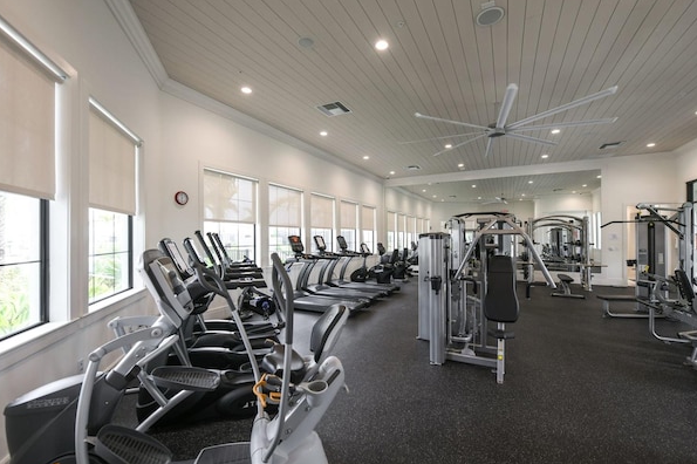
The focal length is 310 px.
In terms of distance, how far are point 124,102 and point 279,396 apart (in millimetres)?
3267

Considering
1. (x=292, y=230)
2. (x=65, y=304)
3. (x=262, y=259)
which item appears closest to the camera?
(x=65, y=304)

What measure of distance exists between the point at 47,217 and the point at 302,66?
3.04 m

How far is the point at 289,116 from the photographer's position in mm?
5504

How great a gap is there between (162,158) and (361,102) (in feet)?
9.97

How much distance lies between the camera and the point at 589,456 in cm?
188

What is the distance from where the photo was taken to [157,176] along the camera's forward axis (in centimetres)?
408

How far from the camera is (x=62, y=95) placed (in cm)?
213

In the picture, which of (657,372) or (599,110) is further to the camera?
(599,110)

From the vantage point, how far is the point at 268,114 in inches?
213

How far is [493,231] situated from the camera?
9.87 ft

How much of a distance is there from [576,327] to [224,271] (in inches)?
200

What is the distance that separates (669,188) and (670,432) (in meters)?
8.19

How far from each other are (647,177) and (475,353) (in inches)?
310

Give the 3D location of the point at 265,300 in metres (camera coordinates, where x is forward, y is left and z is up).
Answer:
(4.82, 1.33, -1.09)

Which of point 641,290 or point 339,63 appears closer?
point 339,63

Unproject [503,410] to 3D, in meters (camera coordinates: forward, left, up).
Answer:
(2.38, -1.21, -1.40)

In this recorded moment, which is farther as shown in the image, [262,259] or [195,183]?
[262,259]

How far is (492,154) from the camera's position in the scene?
25.1ft

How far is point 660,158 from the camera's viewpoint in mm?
7619

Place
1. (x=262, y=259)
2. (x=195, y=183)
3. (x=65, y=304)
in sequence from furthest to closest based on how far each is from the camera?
1. (x=262, y=259)
2. (x=195, y=183)
3. (x=65, y=304)

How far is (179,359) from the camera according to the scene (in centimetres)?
233

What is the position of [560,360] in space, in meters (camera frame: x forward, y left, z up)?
(3.35, -2.32, -1.41)
